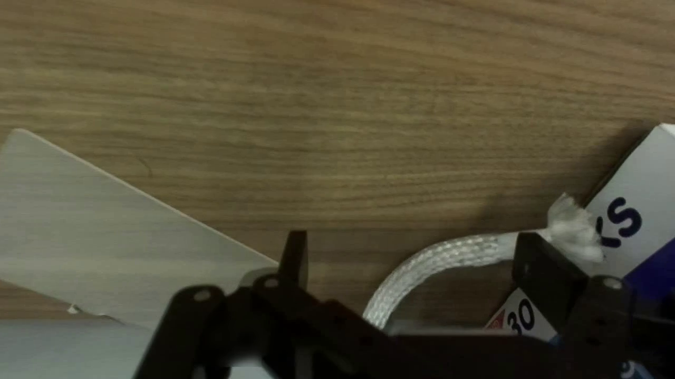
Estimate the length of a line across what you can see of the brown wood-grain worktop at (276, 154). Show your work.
Real size ≈ 22.3 cm
Endpoints: (76, 154), (621, 154)
Size in the image = 621 - 76 = 545 px
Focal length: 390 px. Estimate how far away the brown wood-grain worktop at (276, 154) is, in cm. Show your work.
Distance from the camera = focal length · real size / size in the image = 390 · 22.3 / 545 = 16.0 cm
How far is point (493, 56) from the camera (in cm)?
13.5
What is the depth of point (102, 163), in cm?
14.9
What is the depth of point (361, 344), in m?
0.08
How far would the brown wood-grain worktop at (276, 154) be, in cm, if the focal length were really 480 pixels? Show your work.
Distance from the camera = focal length · real size / size in the image = 480 · 22.3 / 545 = 19.6 cm
